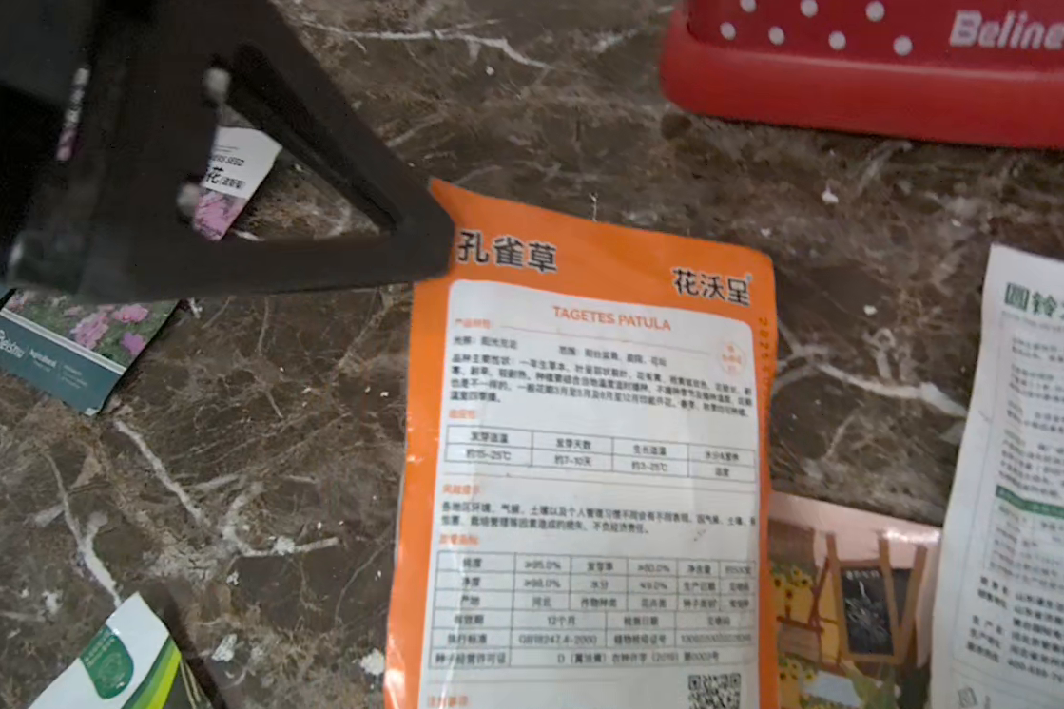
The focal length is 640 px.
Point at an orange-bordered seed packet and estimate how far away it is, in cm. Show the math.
Pixel: (593, 531)
Endpoints: (396, 563), (773, 592)
Size in the image = √((773 − 396)² + (592 − 563)²) = 378 px
Physical size ≈ 10.2 cm
Distance from the camera = focal length × physical size / size in the image = 640 × 10.2 / 378 = 17.3 cm
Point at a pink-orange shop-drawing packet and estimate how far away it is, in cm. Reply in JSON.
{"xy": [849, 590], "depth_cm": 19.9}
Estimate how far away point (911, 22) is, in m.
0.232
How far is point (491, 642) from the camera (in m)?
0.154
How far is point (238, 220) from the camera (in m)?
0.354
